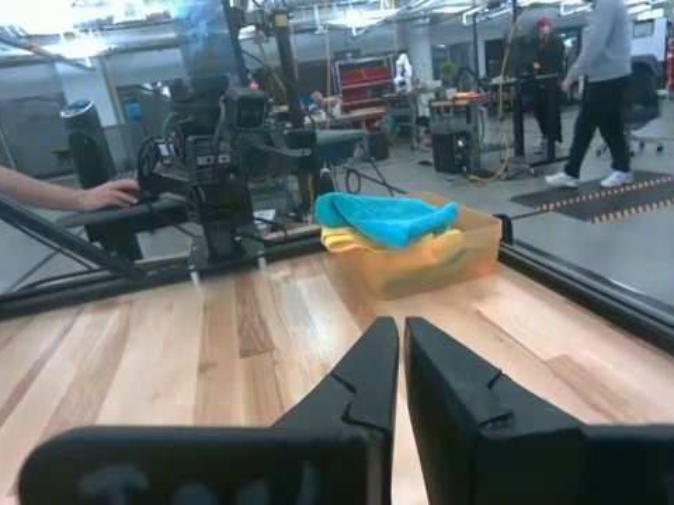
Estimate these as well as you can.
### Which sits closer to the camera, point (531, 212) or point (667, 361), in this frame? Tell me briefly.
The closer one is point (667, 361).

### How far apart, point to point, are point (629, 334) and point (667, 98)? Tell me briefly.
Around 18.6ft, point to point.

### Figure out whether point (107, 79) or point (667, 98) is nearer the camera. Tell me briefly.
It's point (107, 79).

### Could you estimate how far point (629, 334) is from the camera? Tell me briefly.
1.3ft from the camera.

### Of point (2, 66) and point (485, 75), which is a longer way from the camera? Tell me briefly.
I'd go with point (485, 75).

